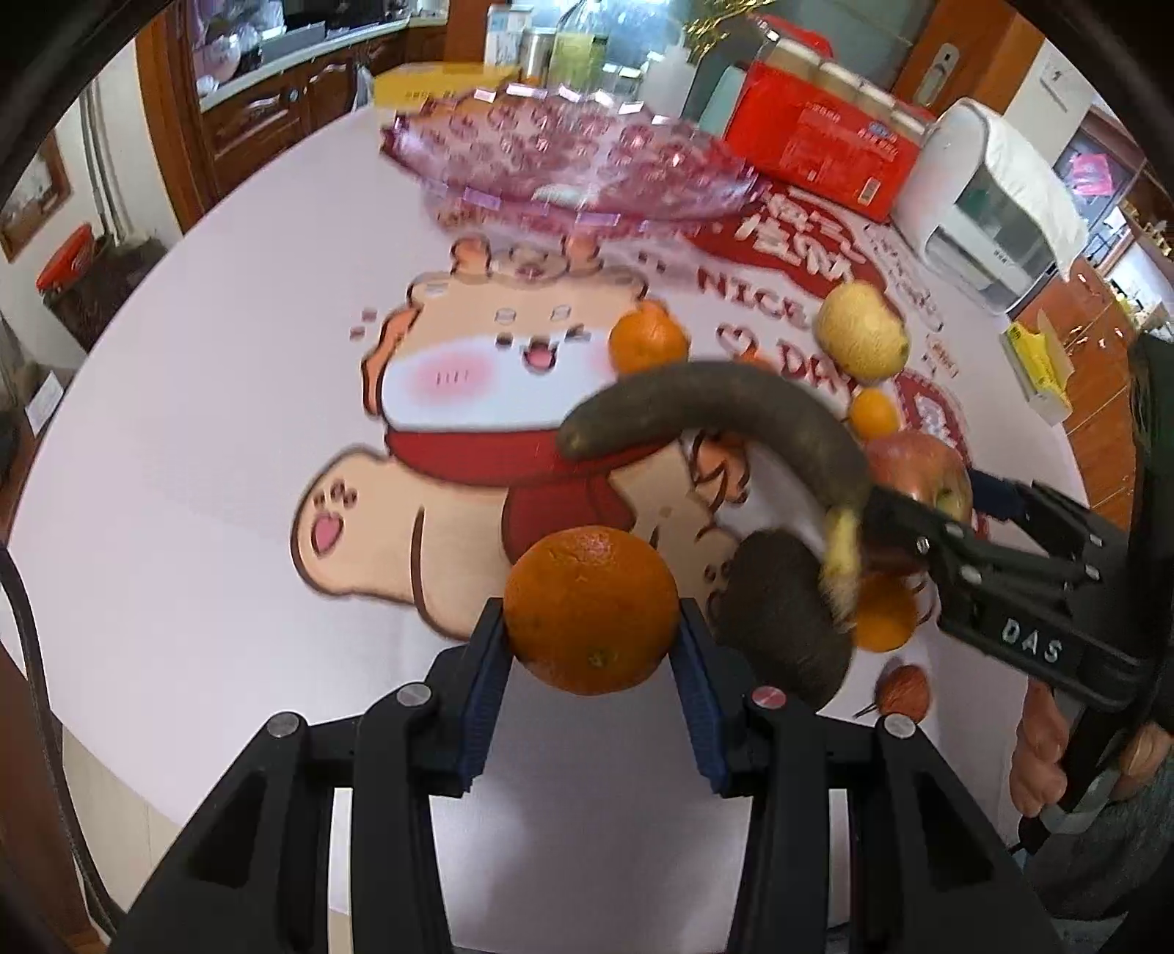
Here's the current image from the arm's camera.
gripper aperture needed for the small orange at pixel 593,610? I need it in cm.
4.1 centimetres
